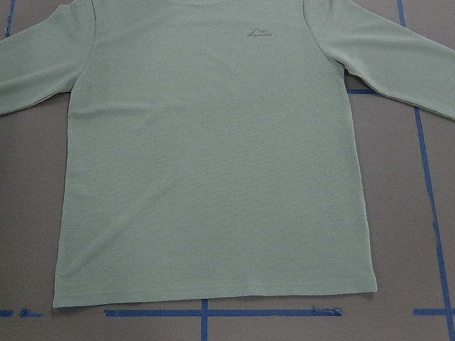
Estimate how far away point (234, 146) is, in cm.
86.0
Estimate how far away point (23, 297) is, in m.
0.76
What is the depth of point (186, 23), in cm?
95.0
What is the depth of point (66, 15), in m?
0.94
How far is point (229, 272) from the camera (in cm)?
78.2
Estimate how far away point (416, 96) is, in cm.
89.4
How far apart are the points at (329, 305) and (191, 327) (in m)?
0.23
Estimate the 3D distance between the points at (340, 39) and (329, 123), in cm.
18.2
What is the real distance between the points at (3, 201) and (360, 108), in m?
0.67
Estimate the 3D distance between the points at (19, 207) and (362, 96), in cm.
66.1
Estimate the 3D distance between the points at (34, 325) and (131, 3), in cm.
63.3
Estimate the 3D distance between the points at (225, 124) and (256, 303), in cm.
32.0
